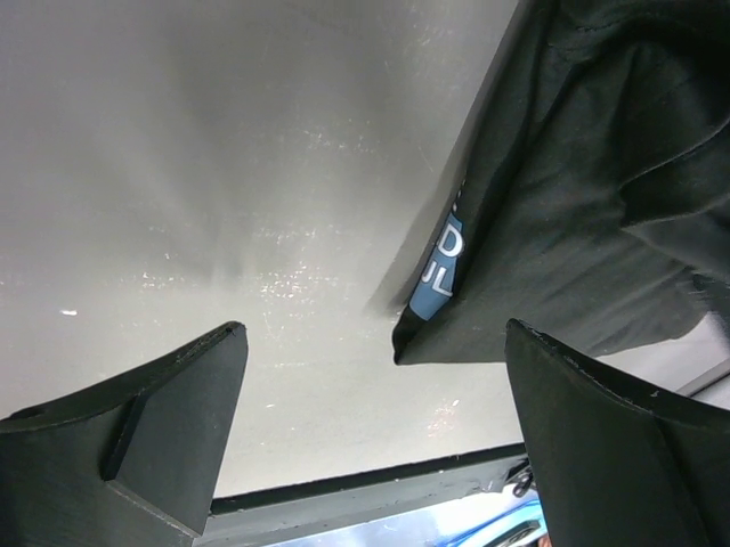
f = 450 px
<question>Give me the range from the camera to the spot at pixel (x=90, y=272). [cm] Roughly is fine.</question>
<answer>14</answer>
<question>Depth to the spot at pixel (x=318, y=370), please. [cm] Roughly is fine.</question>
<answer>23</answer>
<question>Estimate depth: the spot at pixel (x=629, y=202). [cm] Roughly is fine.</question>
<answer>13</answer>
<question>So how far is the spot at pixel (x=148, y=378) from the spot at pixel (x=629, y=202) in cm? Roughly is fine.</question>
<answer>14</answer>
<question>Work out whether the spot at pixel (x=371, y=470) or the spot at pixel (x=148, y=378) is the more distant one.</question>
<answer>spot at pixel (x=371, y=470)</answer>
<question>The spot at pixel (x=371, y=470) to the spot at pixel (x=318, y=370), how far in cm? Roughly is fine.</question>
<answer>22</answer>
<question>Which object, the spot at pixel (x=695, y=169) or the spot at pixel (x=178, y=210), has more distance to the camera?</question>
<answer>spot at pixel (x=178, y=210)</answer>
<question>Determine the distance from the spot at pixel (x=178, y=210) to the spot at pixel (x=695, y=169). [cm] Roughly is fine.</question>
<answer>14</answer>
